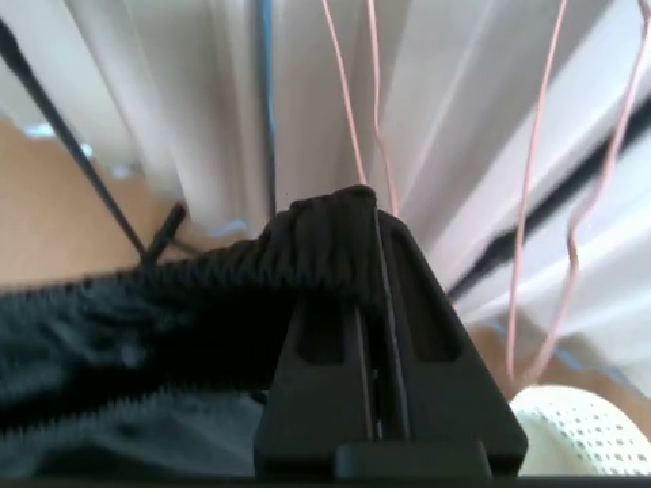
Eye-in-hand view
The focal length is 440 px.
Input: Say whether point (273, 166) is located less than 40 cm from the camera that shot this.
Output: nope
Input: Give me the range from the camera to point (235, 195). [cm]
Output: 128.2 cm
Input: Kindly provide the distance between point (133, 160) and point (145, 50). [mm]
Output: 694 mm
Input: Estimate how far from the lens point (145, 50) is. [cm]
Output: 79.1 cm
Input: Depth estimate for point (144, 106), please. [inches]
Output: 40.7 in
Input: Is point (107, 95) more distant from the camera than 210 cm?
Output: nope
